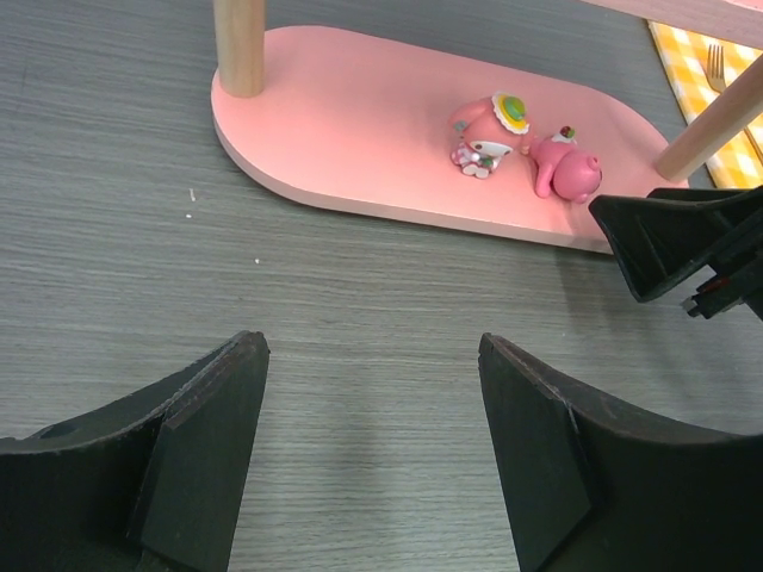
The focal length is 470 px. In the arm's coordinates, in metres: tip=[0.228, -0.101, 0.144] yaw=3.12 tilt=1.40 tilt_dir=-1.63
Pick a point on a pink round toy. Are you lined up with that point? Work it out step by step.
Pink round toy: at (491, 125)
Spot straight below the gripper: (321, 437)
Offset right in the picture ≈ 0.087 m
Offset up in the picture ≈ 0.178 m
Picture right, in the arm's axes = (cos(yaw), sin(yaw)) = (cos(3.12), sin(3.12)) = (-1.000, 0.022)
Picture up, in the arm's axes = (-sin(yaw), cos(yaw)) = (-0.022, -1.000)
Move = offset right · picture right + offset up · picture up = 0.087 · (-1.000, 0.022) + 0.178 · (-0.022, -1.000) = (-0.091, -0.176) m
New position = tip + move = (0.228, -0.101) + (-0.091, -0.176) = (0.137, -0.277) m
Distance to move = √((-0.091)² + (-0.176)²) = 0.198 m
Lined up (within 0.02 m)? 0.198 ≥ 0.02, so no
